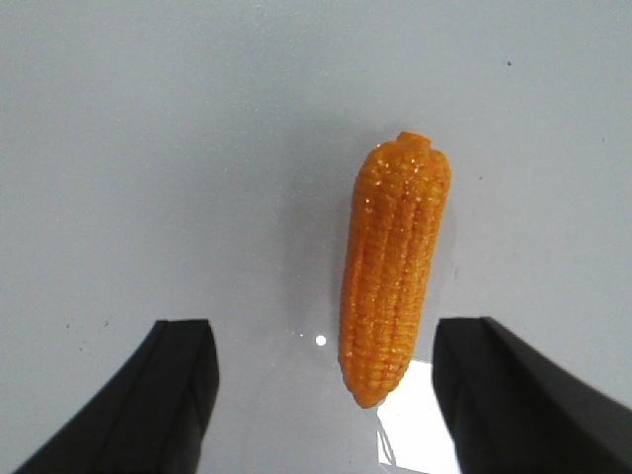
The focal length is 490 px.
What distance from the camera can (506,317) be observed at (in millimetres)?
266

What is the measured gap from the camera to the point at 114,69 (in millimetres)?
286

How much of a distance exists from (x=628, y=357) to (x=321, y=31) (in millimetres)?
244

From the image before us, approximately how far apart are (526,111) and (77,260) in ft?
0.877

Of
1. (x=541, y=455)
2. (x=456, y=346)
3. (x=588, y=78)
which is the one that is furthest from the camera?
(x=588, y=78)

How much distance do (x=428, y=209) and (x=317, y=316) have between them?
0.294ft

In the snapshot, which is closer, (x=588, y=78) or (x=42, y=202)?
(x=588, y=78)

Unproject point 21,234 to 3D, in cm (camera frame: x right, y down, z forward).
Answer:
(-17.1, 0.5, 28.7)

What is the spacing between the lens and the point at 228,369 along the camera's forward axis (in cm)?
27.7

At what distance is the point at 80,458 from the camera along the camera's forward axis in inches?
2.84

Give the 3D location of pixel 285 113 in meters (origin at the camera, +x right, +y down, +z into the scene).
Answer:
(-0.015, -0.064, 0.278)

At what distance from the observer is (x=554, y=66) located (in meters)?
0.268

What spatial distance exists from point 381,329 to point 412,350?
22 mm

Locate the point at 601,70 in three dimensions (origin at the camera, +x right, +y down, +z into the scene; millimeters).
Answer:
(157, -84, 266)

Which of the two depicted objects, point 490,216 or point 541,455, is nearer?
point 541,455

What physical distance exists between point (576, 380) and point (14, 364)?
30.3 cm

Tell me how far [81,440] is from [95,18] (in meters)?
0.279

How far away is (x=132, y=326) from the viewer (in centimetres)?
28.1

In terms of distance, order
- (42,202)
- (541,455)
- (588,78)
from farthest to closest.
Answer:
(42,202)
(588,78)
(541,455)

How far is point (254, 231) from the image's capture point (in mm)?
278

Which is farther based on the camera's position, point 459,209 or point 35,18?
point 35,18

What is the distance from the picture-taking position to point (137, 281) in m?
0.282

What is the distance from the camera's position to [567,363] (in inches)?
10.34
